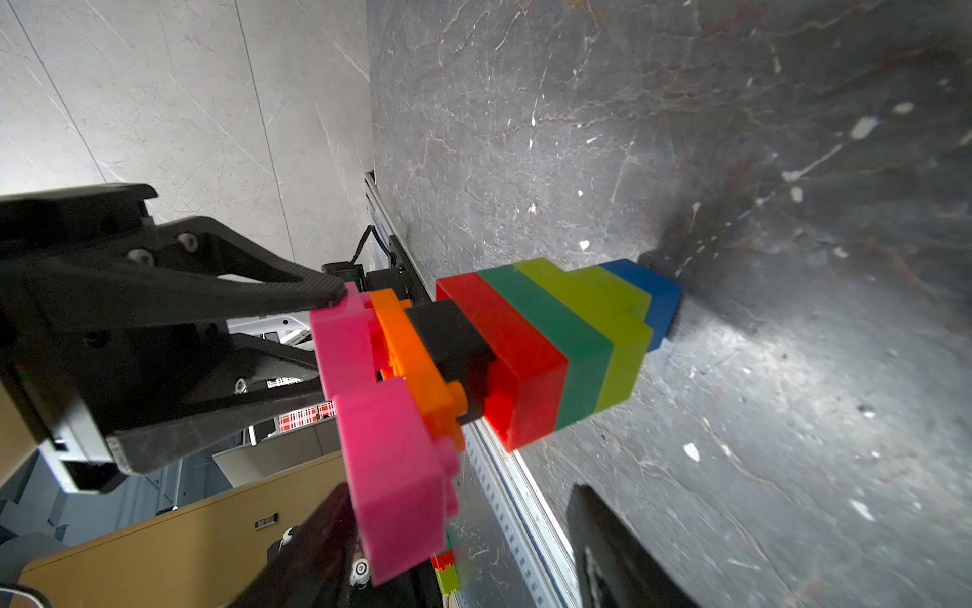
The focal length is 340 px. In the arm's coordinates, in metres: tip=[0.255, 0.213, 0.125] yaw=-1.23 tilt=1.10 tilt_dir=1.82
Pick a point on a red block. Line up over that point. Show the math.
Red block: pixel (528, 370)
Where the gripper would land: (470, 499)
Error right in the image ~ -0.020 m (as if seen from straight overhead; perspective puts the point's pixel right of the landing spot)
Error up in the image ~ 0.020 m
Image right, in the arm's axes = (cos(yaw), sin(yaw)) = (cos(-1.23), sin(-1.23)) = (0.334, -0.942)
Image up, in the arm's axes = (-sin(yaw), cos(yaw)) = (0.942, 0.334)
Move = error right * image right + error up * image up = -0.020 * (0.334, -0.942) + 0.020 * (0.942, 0.334) = (0.012, 0.026) m
New position = tip + move = (0.255, 0.213) + (0.012, 0.026) = (0.267, 0.239) m
Length of the move = sqrt(0.012**2 + 0.026**2) = 0.029 m
Already lined up (within 0.02 m)? 0.029 >= 0.02, so no
